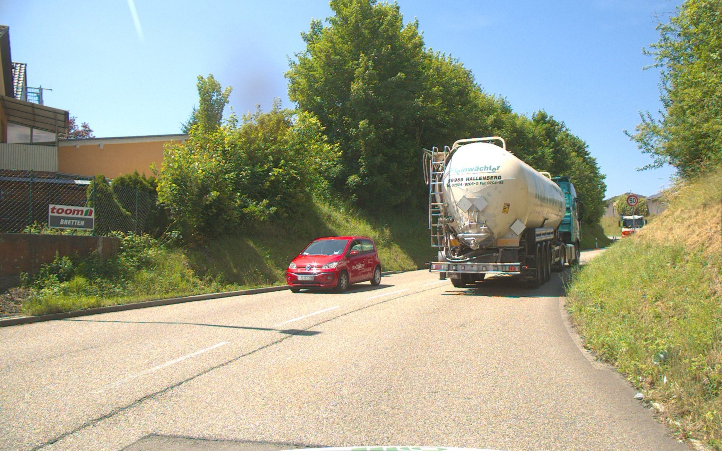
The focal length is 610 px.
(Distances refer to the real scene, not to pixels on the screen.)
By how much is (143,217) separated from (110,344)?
8.58m

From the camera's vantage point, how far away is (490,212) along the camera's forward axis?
14912 millimetres

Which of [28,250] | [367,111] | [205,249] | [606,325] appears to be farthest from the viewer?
[367,111]

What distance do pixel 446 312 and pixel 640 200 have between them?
78.4 feet

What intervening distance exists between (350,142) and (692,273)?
27427 mm

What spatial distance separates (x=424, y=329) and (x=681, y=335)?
4424 mm

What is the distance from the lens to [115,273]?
1415 centimetres

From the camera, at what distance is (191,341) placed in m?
9.22

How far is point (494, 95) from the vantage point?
167ft

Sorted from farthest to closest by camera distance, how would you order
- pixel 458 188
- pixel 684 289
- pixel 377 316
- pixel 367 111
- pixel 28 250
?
pixel 367 111 > pixel 458 188 > pixel 28 250 > pixel 377 316 > pixel 684 289

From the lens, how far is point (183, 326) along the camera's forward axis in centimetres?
1069

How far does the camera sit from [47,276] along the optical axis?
12.8m

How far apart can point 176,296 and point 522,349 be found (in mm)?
8677

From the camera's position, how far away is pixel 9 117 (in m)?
24.4

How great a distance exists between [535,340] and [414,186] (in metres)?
27.8

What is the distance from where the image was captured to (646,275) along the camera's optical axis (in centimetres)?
942

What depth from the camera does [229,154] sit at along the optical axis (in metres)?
24.1

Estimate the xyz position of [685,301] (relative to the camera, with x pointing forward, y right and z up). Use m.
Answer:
(7.38, 3.87, -0.93)

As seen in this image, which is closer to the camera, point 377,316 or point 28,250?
point 377,316

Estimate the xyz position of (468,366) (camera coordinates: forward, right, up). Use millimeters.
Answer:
(7301, 1225, -1656)

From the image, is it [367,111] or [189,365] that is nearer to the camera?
[189,365]

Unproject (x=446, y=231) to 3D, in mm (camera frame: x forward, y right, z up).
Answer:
(15587, 2032, -243)
